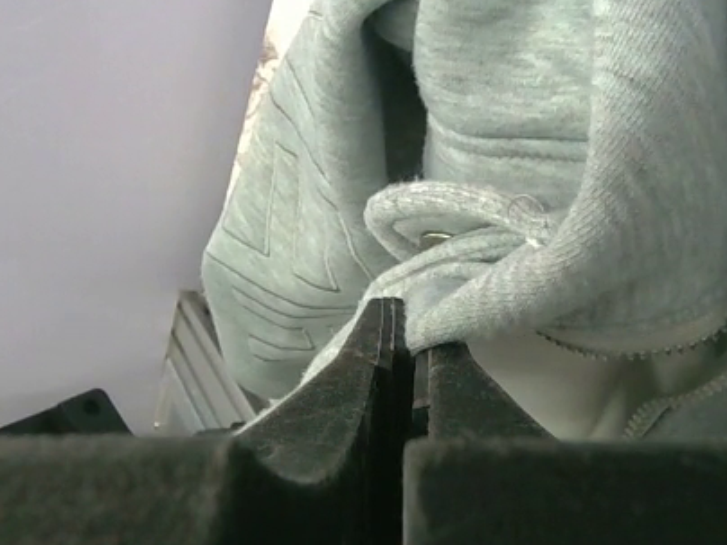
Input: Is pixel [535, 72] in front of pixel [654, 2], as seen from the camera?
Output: no
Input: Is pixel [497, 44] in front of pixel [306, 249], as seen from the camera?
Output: yes
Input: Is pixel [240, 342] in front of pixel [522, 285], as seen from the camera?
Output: no
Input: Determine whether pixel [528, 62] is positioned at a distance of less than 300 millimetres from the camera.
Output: yes
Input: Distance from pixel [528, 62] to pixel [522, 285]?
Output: approximately 71 millimetres
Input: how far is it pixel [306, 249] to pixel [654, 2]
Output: approximately 188 millimetres
